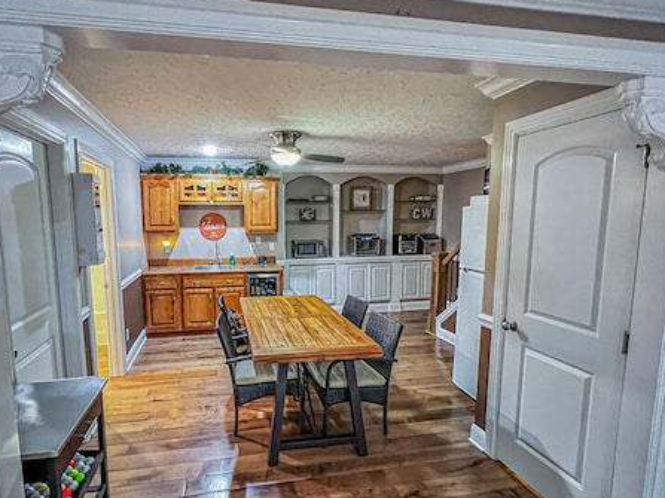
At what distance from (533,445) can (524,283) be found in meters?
0.92

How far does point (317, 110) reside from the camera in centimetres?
296

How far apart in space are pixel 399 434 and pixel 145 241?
4.18 meters

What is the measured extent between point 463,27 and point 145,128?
309 cm

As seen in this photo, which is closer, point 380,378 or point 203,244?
point 380,378

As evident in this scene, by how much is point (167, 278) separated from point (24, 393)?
11.5 ft

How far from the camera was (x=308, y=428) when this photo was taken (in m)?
2.74

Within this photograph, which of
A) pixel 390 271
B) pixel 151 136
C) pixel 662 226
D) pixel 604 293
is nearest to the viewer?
pixel 662 226

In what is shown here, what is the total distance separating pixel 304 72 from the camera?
7.10 feet

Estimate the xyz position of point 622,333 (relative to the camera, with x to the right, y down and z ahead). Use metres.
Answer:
(1.23, 0.37, 1.79)

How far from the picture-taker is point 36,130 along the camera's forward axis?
1.91 m

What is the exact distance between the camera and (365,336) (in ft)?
8.67

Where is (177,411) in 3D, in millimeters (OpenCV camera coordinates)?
(-1262, 1315, 2924)

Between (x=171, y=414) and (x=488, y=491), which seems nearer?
(x=488, y=491)

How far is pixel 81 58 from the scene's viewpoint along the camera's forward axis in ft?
6.05

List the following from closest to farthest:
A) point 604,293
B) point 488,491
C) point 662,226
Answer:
point 662,226
point 604,293
point 488,491

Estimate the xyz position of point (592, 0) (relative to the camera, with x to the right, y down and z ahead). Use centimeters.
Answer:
(78, -76, 132)

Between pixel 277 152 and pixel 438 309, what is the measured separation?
3169 mm

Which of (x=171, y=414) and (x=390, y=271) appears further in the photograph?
(x=390, y=271)

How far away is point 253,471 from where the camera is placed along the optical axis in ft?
7.39

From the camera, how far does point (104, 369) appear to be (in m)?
3.66

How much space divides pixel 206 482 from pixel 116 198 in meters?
2.71

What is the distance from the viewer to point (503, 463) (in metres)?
2.50
